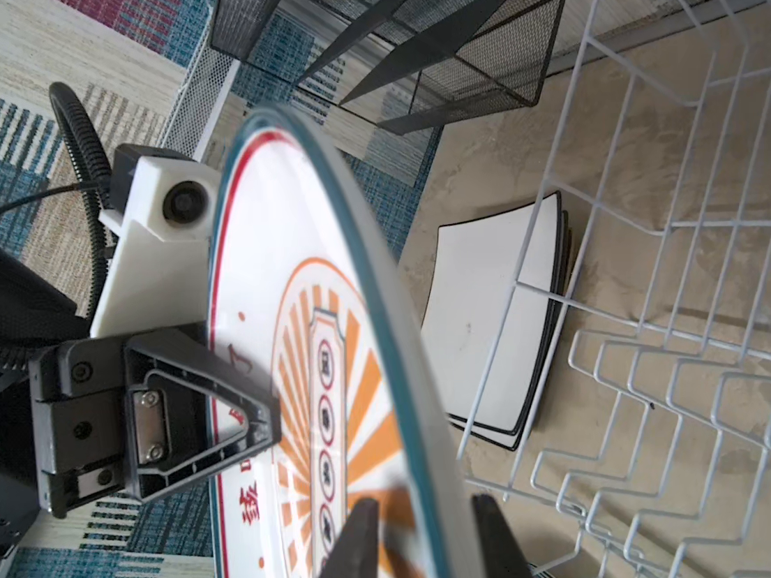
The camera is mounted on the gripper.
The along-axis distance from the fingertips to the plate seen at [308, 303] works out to 0.058 metres.
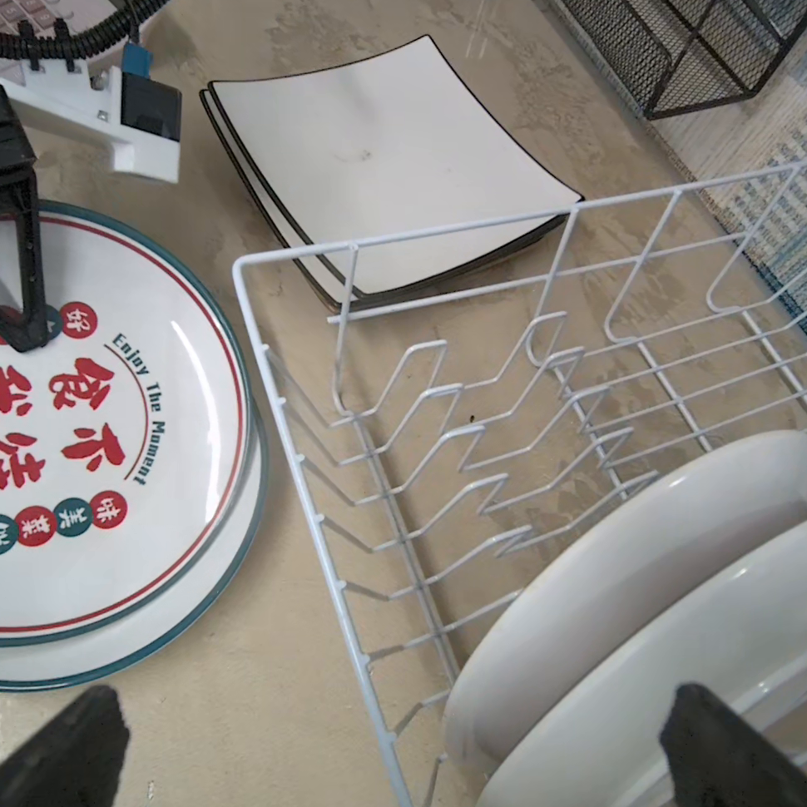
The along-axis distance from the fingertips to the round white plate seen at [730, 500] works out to 0.086 metres.
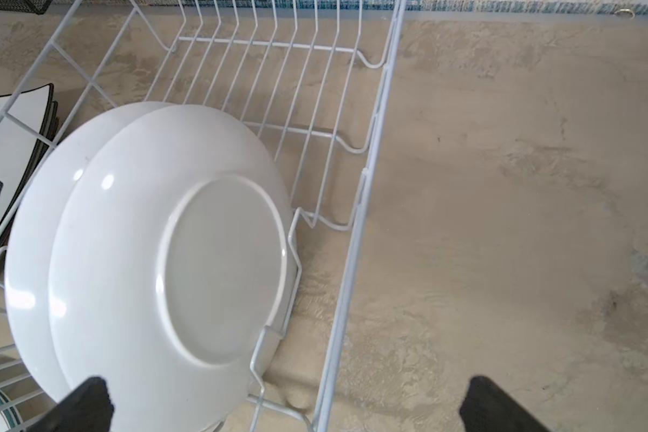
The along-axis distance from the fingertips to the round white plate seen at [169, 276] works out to 0.091 metres.
